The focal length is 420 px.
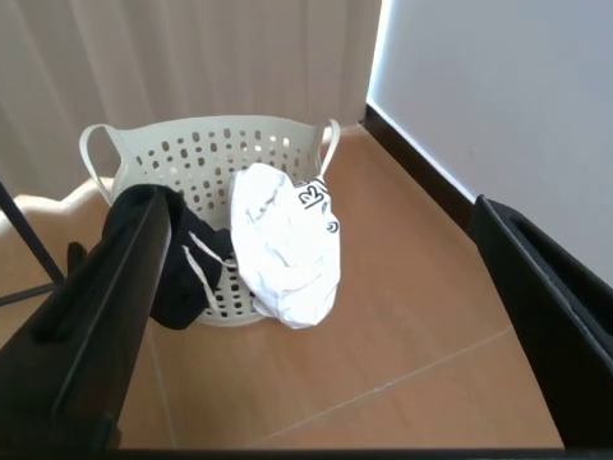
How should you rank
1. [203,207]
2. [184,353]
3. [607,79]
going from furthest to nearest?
[203,207] → [184,353] → [607,79]

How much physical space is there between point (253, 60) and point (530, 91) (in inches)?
27.15

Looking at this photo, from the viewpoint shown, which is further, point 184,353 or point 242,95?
point 242,95

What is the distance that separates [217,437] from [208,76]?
881 millimetres

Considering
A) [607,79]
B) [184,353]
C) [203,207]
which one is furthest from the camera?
[203,207]

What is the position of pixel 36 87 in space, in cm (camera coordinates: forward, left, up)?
(95.6, 64.3, 33.9)

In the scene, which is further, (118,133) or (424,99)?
(424,99)

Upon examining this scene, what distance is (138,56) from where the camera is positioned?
3.338 feet

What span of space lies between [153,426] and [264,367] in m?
0.235

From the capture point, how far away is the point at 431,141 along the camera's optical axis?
1.182 m

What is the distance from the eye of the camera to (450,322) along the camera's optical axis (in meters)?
0.943

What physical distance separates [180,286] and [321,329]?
39.6 cm

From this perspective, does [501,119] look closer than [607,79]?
No

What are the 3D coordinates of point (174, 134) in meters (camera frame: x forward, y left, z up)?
(0.898, 0.290, 0.209)

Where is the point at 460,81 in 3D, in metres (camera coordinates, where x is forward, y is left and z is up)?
(1.021, -0.373, 0.362)

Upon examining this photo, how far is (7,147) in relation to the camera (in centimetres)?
100.5

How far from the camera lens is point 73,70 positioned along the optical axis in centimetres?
96.5

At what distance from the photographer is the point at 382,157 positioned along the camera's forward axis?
1377 millimetres

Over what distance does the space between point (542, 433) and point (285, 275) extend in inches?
22.87

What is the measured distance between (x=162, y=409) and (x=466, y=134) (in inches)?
36.63

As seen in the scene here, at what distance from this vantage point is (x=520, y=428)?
79.1cm

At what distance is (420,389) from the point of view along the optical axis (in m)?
0.837

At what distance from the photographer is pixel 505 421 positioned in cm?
79.9
